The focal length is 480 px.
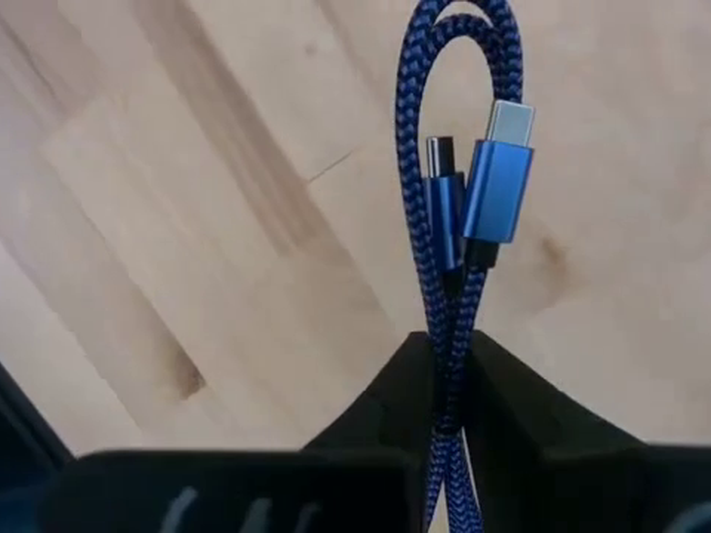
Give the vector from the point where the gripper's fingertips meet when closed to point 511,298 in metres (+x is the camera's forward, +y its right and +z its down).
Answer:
(0.089, 0.047, -0.006)

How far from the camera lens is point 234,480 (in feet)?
0.12

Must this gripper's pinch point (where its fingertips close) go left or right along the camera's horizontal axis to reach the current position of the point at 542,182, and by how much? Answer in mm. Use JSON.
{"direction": "right", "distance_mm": 55}

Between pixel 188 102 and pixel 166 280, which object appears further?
pixel 166 280

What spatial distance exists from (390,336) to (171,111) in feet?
0.44

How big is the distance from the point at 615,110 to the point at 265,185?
14.3cm

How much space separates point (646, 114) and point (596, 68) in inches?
1.02

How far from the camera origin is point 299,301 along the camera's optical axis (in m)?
0.22

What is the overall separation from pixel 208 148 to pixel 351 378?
4.69 inches

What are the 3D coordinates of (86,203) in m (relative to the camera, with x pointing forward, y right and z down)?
(0.228, -0.122, -0.029)

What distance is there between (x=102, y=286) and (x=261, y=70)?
0.13m

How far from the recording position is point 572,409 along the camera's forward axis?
0.07m

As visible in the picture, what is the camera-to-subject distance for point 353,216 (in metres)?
0.20

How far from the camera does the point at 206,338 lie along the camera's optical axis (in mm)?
231

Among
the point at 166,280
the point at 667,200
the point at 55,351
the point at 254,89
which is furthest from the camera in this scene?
the point at 55,351

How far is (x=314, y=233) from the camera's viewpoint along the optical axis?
209 millimetres

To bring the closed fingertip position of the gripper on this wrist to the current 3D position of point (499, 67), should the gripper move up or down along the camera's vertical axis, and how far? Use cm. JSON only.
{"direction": "up", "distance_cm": 5.5}

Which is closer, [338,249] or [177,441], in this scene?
[338,249]

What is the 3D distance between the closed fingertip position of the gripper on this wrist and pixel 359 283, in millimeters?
104

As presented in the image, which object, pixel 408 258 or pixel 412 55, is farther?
pixel 408 258

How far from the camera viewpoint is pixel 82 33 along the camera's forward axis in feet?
0.69

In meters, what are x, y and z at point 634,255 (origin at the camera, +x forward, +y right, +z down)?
(0.183, 0.112, -0.004)

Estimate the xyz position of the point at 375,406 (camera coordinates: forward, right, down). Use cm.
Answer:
(7.0, 0.3, 2.0)

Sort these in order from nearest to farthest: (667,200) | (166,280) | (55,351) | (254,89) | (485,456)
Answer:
1. (485,456)
2. (667,200)
3. (254,89)
4. (166,280)
5. (55,351)

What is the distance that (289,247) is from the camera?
8.36 inches

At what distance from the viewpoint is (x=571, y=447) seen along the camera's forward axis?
5.5cm

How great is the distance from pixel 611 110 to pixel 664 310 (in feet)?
0.27
